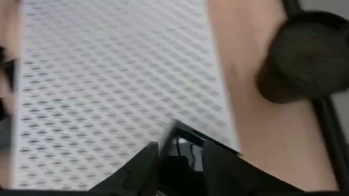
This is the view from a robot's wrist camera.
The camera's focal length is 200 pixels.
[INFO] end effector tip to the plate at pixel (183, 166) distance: 2.2 in.
